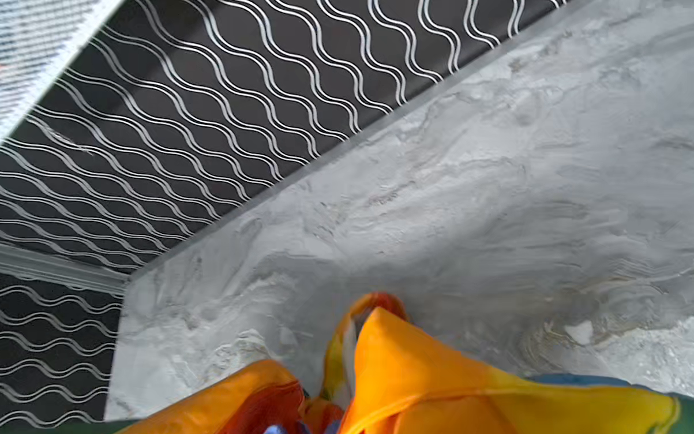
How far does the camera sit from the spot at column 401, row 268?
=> 44 cm
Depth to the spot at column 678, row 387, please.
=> 24 cm
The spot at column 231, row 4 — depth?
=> 45 cm
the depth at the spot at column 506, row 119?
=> 42 cm
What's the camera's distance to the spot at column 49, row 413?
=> 76 cm
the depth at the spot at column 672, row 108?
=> 31 cm
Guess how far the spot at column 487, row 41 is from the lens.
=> 48 cm
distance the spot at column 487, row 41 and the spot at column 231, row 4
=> 30 cm
